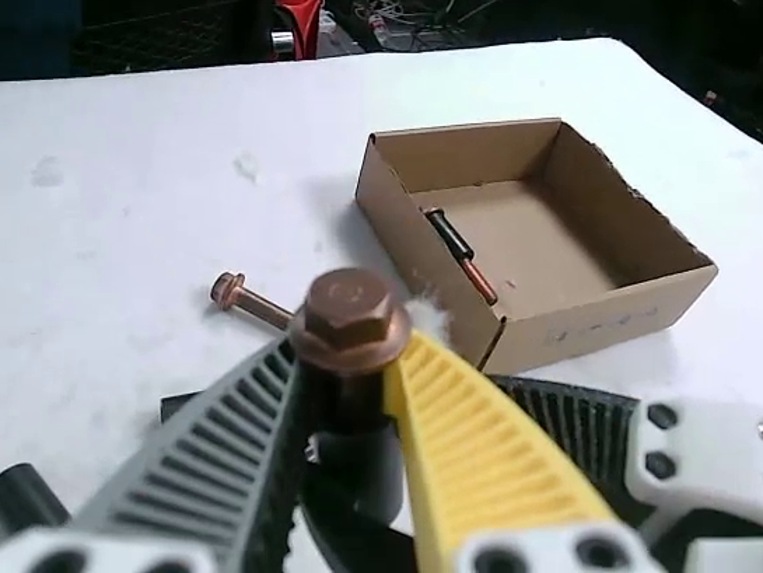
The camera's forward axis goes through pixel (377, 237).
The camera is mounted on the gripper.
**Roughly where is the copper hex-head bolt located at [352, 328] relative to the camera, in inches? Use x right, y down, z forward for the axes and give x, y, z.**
[-0.2, 0.6, 4.4]

